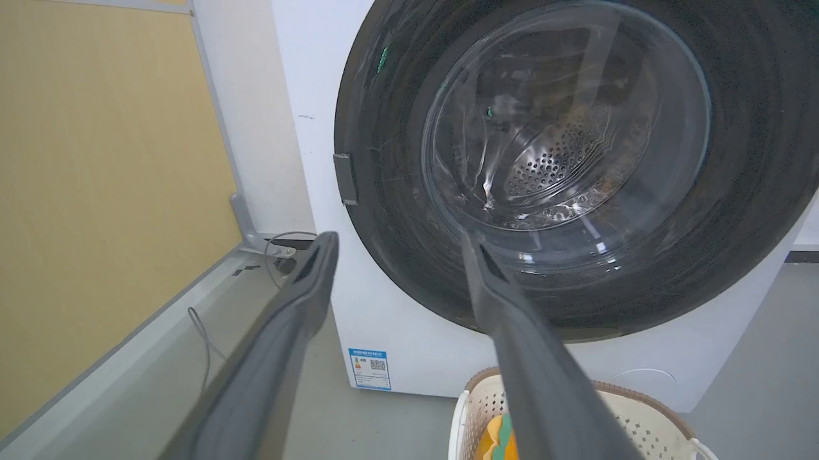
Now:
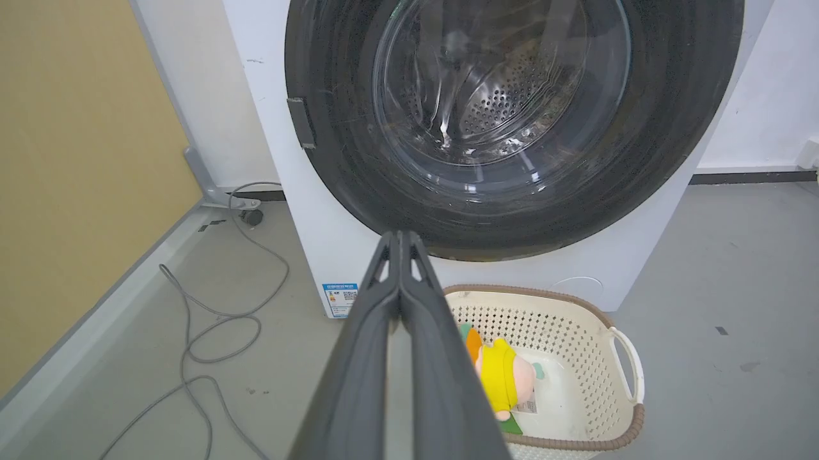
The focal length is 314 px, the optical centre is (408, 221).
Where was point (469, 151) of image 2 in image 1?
[523, 215]
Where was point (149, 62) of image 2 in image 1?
[212, 116]
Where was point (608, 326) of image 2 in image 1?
[688, 436]
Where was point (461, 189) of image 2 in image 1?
[514, 258]
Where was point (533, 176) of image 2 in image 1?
[599, 246]
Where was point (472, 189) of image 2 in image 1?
[528, 258]
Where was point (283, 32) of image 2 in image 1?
[336, 90]
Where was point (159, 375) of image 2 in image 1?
[167, 430]
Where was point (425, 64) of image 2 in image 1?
[476, 124]
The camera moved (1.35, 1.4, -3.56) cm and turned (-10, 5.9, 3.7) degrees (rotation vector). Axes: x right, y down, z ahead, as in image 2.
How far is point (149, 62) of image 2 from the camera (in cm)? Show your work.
In image 1: (212, 116)
Lens distortion: too large to triangulate
Depth: about 82.9 cm
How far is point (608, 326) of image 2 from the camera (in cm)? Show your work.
In image 1: (688, 436)
Lens distortion: too large to triangulate
Depth: about 48.3 cm
